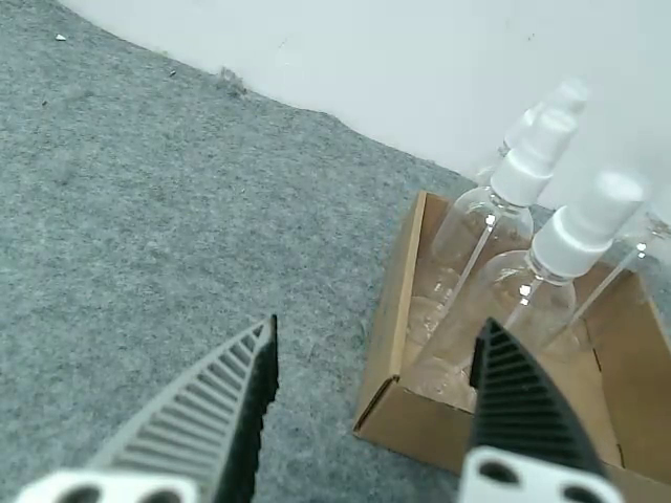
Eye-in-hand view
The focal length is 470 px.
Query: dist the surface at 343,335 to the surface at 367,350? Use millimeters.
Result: 18mm
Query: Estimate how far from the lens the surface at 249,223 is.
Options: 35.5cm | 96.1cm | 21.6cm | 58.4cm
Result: 35.5cm
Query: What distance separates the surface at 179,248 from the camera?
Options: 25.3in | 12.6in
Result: 12.6in
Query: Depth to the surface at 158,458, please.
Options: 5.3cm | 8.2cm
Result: 8.2cm
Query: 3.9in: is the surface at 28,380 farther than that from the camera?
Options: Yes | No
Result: Yes
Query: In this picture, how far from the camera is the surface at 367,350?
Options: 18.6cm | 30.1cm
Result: 30.1cm
